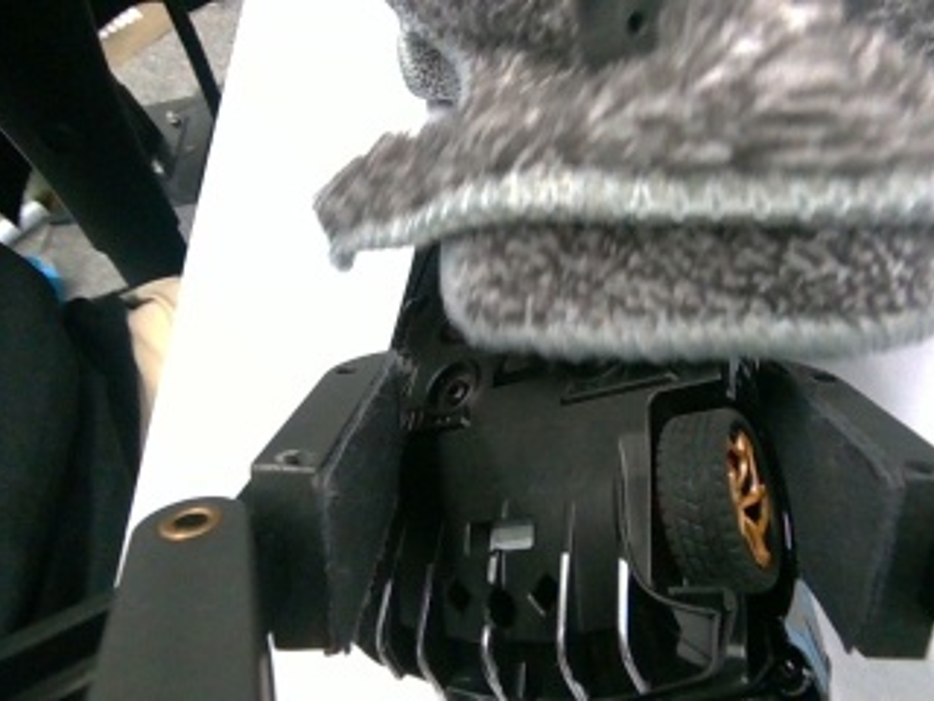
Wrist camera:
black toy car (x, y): <538, 483>
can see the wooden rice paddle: no
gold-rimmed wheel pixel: <716, 495>
